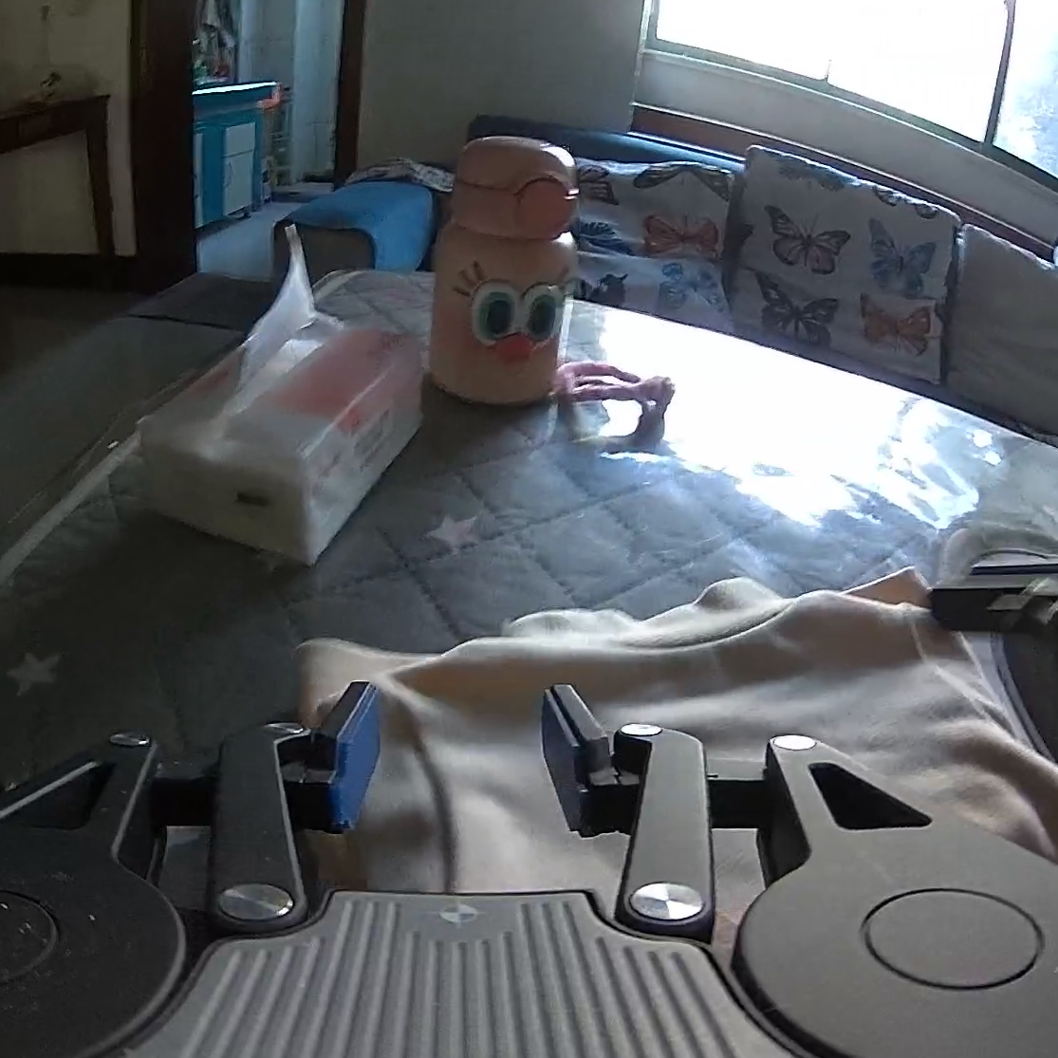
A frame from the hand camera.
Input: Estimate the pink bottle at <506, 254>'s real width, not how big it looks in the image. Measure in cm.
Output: Something like 7.8 centimetres.
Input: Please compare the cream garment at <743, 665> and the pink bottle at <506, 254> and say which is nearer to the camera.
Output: The cream garment is closer.
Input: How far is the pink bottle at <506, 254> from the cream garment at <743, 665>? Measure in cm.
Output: Just about 24.0 centimetres.
